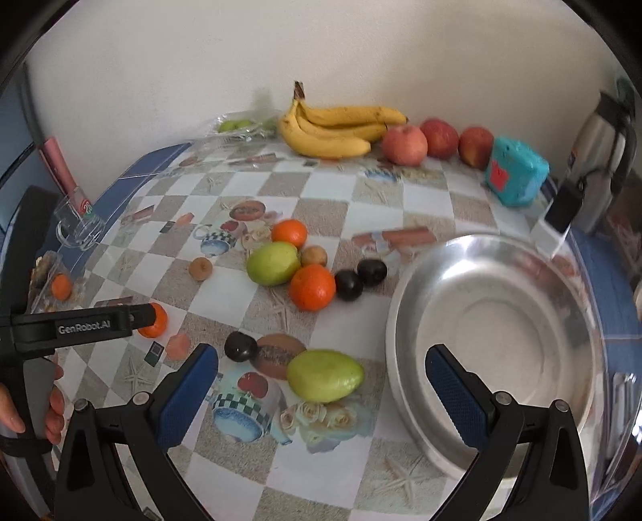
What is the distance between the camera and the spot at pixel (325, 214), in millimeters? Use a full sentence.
Along the camera's viewing axis, the spot at pixel (325, 214) is 284 mm out.
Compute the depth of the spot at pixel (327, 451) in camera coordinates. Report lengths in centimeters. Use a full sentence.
The camera is separated from the spot at pixel (327, 451) by 14.4 cm.
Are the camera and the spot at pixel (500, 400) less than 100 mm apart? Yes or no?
yes
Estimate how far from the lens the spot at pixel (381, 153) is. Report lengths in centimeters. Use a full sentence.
The spot at pixel (381, 153) lies at roughly 37.1 cm from the camera.
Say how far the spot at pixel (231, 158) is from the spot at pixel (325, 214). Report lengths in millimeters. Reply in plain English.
Straight-line distance, the spot at pixel (231, 158) to the spot at pixel (325, 214): 269 mm.
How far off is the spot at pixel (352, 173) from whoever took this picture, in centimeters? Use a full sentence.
The spot at pixel (352, 173) lies at roughly 32.8 cm from the camera.
